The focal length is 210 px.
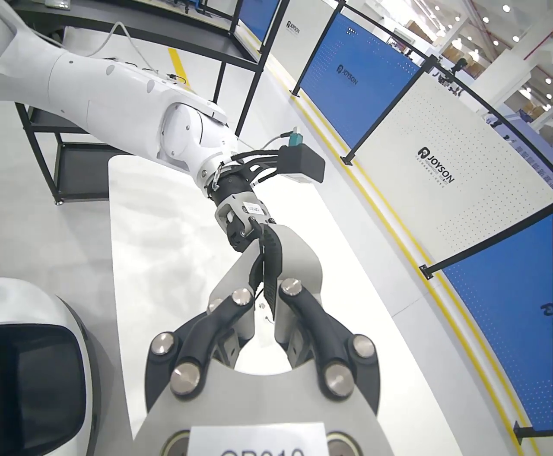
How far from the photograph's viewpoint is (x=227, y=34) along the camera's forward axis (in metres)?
0.845

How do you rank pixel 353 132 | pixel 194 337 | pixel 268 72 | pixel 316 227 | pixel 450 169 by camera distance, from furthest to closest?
pixel 268 72
pixel 353 132
pixel 450 169
pixel 316 227
pixel 194 337

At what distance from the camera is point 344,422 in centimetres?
5.1

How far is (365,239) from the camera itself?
1751mm

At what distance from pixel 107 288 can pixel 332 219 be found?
90.5 centimetres

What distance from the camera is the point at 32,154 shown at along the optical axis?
39.35 inches

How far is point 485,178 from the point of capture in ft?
4.371

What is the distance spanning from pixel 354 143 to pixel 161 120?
7.442 ft

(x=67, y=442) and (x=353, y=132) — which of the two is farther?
(x=353, y=132)

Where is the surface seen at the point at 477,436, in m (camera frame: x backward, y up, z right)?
(-1.203, -1.343, 1.410)

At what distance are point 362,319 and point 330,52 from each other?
2786mm

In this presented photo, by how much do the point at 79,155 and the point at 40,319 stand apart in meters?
0.962

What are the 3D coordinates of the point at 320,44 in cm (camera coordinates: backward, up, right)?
(-223.7, 214.6, 62.4)

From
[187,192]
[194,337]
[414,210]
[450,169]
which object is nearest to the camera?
[194,337]

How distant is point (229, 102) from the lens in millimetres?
1963

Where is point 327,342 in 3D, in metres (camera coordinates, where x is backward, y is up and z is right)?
(-0.067, -0.035, 0.020)

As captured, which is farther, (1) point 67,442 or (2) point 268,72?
(2) point 268,72

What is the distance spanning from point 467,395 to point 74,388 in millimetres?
2225

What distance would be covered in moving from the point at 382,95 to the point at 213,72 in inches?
67.27

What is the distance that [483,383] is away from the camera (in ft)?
4.850

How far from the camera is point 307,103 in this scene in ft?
8.382

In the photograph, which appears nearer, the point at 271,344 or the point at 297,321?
the point at 297,321

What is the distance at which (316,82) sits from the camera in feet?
7.780
